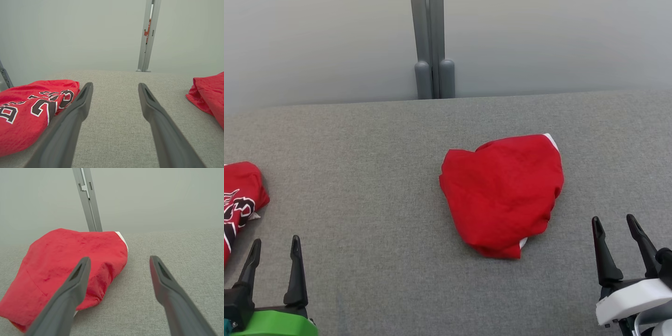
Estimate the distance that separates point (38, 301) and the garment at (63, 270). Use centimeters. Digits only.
4.8
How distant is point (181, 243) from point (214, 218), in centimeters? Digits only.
50.5
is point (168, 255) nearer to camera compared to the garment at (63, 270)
no
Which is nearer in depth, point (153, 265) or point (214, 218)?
point (153, 265)
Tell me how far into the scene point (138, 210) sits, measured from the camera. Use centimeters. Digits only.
72.4
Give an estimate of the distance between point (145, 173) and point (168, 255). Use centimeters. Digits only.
47.2
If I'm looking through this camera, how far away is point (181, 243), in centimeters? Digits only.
35.2
